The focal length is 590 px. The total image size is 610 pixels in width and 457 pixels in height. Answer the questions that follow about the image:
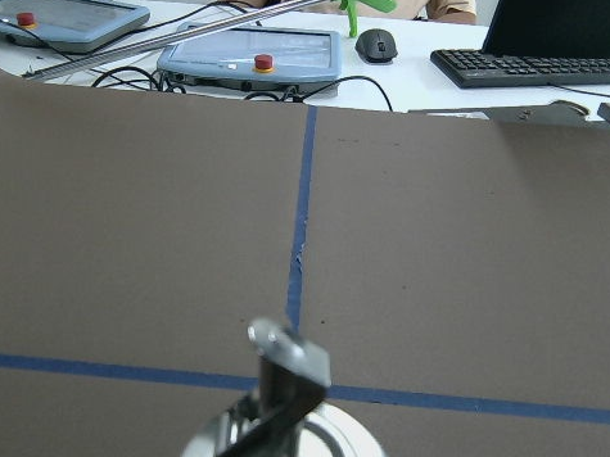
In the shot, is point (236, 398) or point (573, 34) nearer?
point (236, 398)

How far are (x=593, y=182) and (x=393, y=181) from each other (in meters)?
0.199

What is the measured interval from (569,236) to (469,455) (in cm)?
25.1

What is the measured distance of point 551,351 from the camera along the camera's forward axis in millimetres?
404

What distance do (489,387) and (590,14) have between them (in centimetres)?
56.2

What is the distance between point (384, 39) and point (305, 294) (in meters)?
0.783

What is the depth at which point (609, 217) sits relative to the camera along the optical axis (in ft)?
1.771

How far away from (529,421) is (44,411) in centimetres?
28.1

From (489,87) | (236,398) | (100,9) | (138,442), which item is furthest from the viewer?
(100,9)

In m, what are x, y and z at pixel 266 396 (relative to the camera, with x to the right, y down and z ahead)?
(-0.007, 0.032, 0.112)

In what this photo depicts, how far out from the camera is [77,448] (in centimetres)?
31.4

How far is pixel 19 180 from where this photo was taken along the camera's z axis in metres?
0.512

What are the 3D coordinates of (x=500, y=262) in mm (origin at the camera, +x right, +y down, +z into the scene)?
(154, 27, 475)

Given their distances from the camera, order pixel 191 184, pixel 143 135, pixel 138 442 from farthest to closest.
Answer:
pixel 143 135
pixel 191 184
pixel 138 442

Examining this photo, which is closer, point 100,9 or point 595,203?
point 595,203

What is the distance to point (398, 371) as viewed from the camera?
378 millimetres

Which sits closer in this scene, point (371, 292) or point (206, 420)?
point (206, 420)

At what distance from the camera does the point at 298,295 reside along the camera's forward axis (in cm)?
42.4

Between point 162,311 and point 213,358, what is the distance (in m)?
0.055

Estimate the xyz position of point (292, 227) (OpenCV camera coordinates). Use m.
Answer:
(-0.011, -0.001, 0.488)

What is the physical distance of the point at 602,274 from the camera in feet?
1.556

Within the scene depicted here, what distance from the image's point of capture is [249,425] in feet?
0.395

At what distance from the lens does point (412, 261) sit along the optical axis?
0.467 metres
